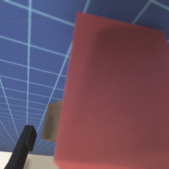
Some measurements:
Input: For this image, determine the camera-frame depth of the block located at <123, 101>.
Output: About 1.5 inches.
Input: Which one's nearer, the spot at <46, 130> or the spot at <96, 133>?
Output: The spot at <96, 133>.
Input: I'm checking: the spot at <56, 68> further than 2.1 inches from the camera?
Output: Yes.
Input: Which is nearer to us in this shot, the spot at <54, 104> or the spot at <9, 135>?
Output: The spot at <54, 104>.
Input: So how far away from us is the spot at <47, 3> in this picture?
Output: About 2.1 inches.
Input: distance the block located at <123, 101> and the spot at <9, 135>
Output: About 15.6 inches.
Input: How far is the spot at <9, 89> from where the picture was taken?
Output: About 4.8 inches.
